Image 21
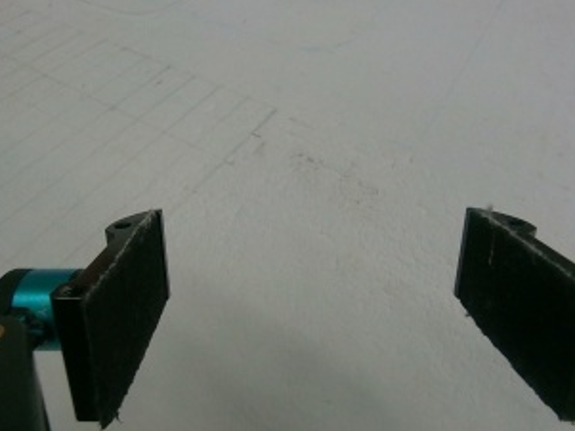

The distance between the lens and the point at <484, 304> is 9.3 centimeters.
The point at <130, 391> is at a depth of 13.5 centimeters.
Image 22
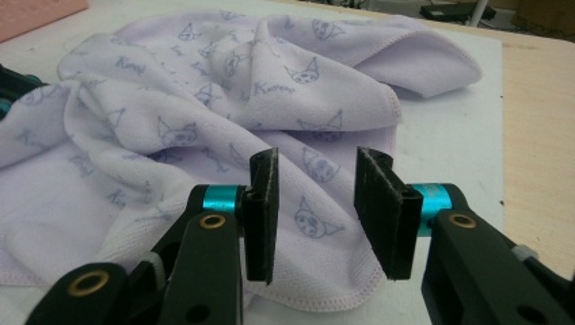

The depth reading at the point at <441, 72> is 25.4 centimeters.
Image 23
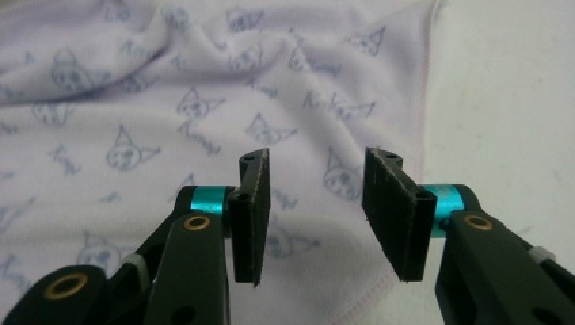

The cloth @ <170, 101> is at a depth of 19.5 centimeters.
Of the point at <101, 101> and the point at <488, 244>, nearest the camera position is the point at <488, 244>.
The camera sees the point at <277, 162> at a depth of 16.4 centimeters.
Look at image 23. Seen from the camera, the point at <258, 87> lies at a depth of 19.9 centimeters.
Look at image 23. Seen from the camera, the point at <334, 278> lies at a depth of 12.8 centimeters.
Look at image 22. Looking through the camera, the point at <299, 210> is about 17.2 centimeters away.
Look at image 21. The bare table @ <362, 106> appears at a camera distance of 23.3 centimeters.
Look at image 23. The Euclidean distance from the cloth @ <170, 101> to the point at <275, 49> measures 8.7 centimeters.
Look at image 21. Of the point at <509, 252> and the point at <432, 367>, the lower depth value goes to the point at <509, 252>.
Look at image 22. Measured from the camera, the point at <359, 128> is 20.1 centimeters away.
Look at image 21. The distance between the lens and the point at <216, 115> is 22.5 centimeters.
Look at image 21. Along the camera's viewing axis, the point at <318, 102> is 23.4 centimeters out.
